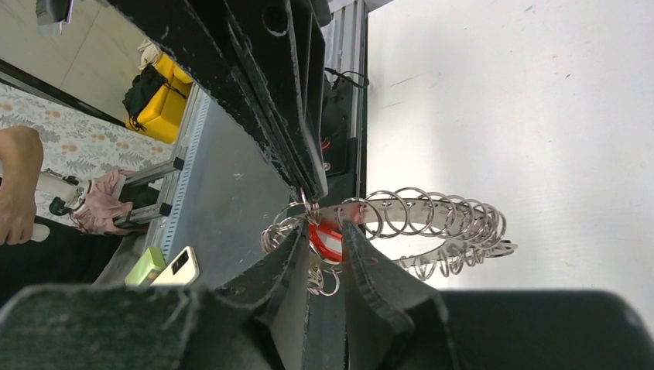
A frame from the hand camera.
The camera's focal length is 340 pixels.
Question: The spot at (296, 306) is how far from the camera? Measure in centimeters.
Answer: roughly 9.2 cm

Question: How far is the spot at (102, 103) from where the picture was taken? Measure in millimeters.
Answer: roughly 2297 mm

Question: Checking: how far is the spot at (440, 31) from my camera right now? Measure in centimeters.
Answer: roughly 54.2 cm

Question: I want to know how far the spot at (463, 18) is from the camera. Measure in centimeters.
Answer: roughly 52.5 cm

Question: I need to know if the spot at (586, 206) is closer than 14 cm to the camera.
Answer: no

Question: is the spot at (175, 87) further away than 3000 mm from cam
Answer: no

